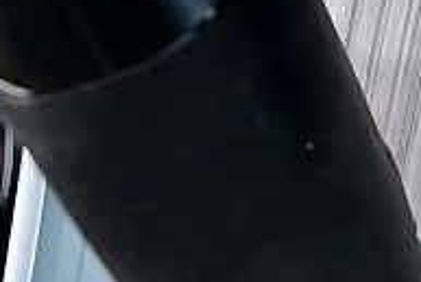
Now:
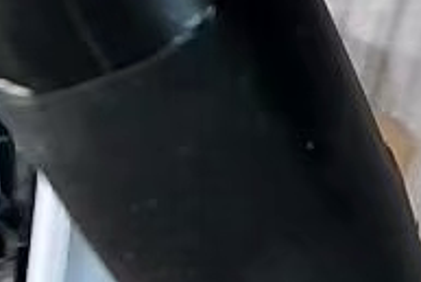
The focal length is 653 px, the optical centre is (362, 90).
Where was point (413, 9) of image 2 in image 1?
[365, 21]
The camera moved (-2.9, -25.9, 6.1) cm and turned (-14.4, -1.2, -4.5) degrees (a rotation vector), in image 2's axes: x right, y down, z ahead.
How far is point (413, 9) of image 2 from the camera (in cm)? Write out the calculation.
In image 1: (365, 21)
Lens distortion: small
Without the rotation = (365, 21) rotated by (14.4, 1.2, 4.5) degrees = (392, -152)
Disparity in y = -152 - 9 = -161 px
Pixels from centre = -152 - 90 = -242 px
Depth = (focal length * move down - pixels from centre * move ahead) / disparity = (653 * (-25.9) - (-242) * 6.1) / (-161) = (-16912.7 - (-1476.2)) / (-161) = -15436.5 / (-161) = 95.9 cm
